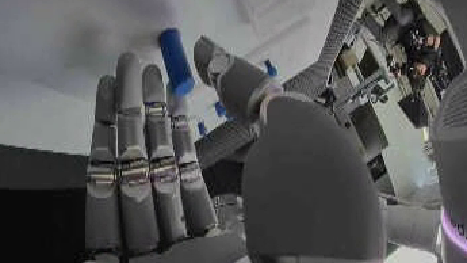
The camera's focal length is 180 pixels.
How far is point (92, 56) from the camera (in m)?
0.109
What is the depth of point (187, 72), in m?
0.113
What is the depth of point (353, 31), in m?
1.071
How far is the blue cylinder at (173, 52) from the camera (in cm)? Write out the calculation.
Physical size ≈ 4.2 cm
Edge pixels: (167, 29), (185, 93)
Size in the image = √((185 − 167)² + (93 − 29)²) = 66 px
Distance = focal length × physical size / size in the image = 180 × 4.2 / 66 = 11.5 cm
